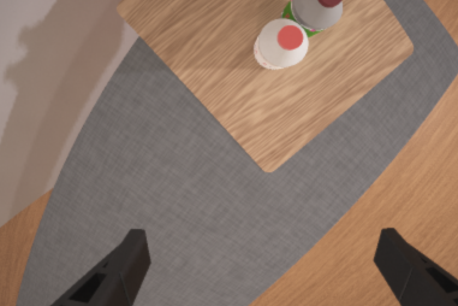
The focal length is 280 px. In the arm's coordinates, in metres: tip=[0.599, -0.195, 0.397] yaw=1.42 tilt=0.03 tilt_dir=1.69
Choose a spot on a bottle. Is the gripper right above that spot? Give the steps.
Bottle: at (285, 39)
Where the gripper would land: (241, 116)
Gap right in the image ≈ 0.046 m
Gap up in the image ≈ 0.115 m
Image right, in the arm's axes = (cos(yaw), sin(yaw)) = (cos(1.42), sin(1.42)) = (0.150, 0.989)
Image up, in the arm's axes = (-sin(yaw), cos(yaw)) = (-0.989, 0.150)
Move = gap right · image right + gap up · image up = 0.046 · (0.150, 0.989) + 0.115 · (-0.989, 0.150) = (-0.107, 0.063) m
New position = tip + move = (0.599, -0.195) + (-0.107, 0.063) = (0.492, -0.132) m
Length of the move = √((-0.107)² + 0.063²) = 0.124 m
Lined up (within 0.02 m)? 0.124 ≥ 0.02, so no
